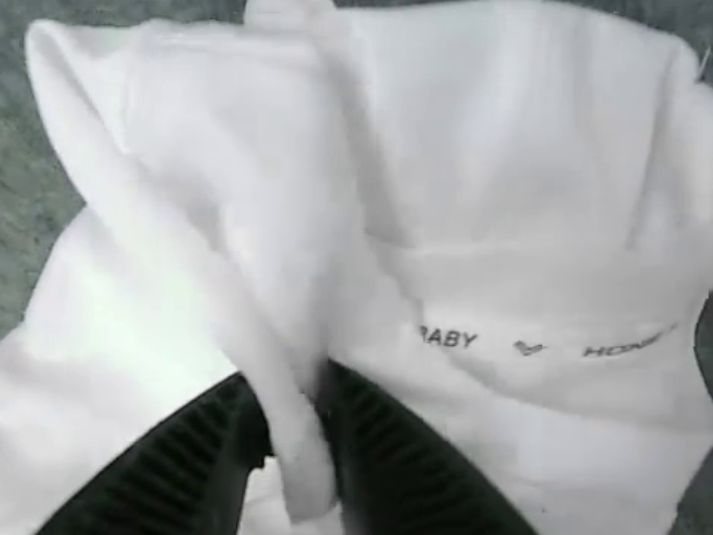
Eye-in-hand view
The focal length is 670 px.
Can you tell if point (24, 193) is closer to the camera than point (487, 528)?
No.
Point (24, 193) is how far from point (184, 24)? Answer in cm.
Just about 5.4 centimeters.
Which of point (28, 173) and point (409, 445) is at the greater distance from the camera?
I think point (28, 173).
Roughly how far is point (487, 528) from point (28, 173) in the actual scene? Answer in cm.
My estimate is 12.1 centimeters.
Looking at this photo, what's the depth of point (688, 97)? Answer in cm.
About 13.4 centimeters from the camera.
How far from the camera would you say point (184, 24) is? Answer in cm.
Approximately 13.4 centimeters.
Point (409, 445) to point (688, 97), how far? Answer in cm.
Approximately 8.5 centimeters.
